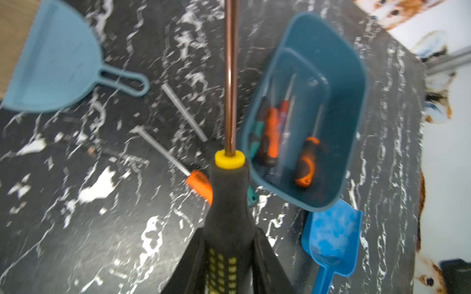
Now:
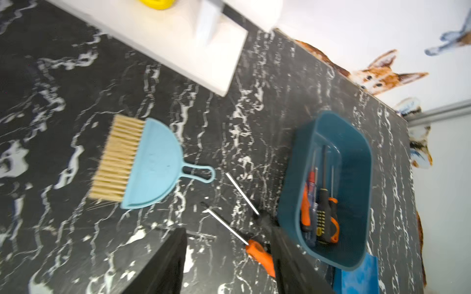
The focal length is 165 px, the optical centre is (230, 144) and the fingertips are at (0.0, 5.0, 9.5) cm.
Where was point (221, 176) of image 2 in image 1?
[160, 92]
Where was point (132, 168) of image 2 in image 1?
[20, 58]
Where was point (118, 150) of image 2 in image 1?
out of view
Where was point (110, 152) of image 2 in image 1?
out of view
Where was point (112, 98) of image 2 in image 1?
out of view
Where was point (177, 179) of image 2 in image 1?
[92, 85]
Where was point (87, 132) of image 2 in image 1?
out of view
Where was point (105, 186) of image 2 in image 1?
out of view
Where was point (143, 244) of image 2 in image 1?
[42, 158]
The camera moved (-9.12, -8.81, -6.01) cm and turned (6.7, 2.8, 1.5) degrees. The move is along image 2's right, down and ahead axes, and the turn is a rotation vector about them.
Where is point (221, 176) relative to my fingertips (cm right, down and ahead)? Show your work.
Match in image 1: (160, 92)
Lens distortion: small
Without the rotation = (160, 92) rotated by (-6.7, -2.8, -1.5) degrees = (151, 114)
Shift in x = 151 - 221 = -70 px
Pixels from centre = 151 - 230 = -79 px
Depth = (focal length · move right - pixels from centre · move ahead) / shift = (165 · (-9.12) - (-79) · (-6.01)) / (-70) = (-1504.8 - 474.79) / (-70) = -1979.59 / (-70) = 28.3 cm
Right of the camera ≈ -1.5 cm
Down from the camera ≈ 5.2 cm
From the fingertips = (right, down, depth) - fingertips = (-1.5, 5.2, 28.3) - (0.0, 5.0, 9.5) = (-1.5, 0.2, 18.8) cm
Between the fingers? no
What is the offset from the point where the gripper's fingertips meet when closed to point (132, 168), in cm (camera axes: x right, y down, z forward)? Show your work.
Match in image 1: (20, 58)
Lens distortion: small
Without the rotation = (20, 58) rotated by (-6.7, -2.8, -1.5) degrees = (7, 82)
Shift in x = 7 - 132 = -125 px
Pixels from centre = 7 - 230 = -223 px
Depth = (focal length · move right - pixels from centre · move ahead) / shift = (165 · (-9.12) - (-223) · (-6.01)) / (-125) = (-1504.8 - 1340.23) / (-125) = -2845.03 / (-125) = 22.8 cm
Right of the camera = (x - centre x) · depth / focal length = (132 - 230) · 22.8 / 165 = -13.5 cm
Down from the camera = (y - centre y) · depth / focal length = (168 - 144) · 22.8 / 165 = 3.3 cm
From the fingertips = (right, down, depth) - fingertips = (-13.5, 3.3, 22.8) - (0.0, 5.0, 9.5) = (-13.5, -1.7, 13.3) cm
Between the fingers? no
